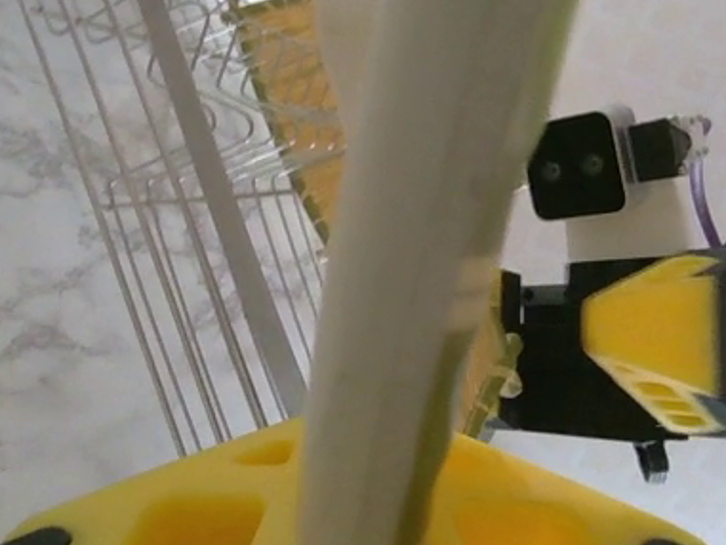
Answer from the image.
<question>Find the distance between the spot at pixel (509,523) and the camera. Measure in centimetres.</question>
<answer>7.1 cm</answer>
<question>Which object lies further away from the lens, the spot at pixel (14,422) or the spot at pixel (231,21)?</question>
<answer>the spot at pixel (231,21)</answer>
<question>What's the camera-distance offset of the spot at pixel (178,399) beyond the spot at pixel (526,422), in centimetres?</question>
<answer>11.5 cm</answer>
